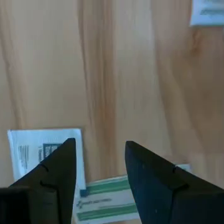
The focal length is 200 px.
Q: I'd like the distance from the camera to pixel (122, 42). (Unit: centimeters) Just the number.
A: 12.5
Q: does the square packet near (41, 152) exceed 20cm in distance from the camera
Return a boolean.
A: False
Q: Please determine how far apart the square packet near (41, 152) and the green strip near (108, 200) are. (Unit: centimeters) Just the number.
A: 6.0
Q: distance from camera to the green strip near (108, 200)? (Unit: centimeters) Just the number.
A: 14.8
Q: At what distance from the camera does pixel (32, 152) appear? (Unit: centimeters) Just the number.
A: 14.3
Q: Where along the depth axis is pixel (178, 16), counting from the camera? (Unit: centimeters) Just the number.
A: 12.1
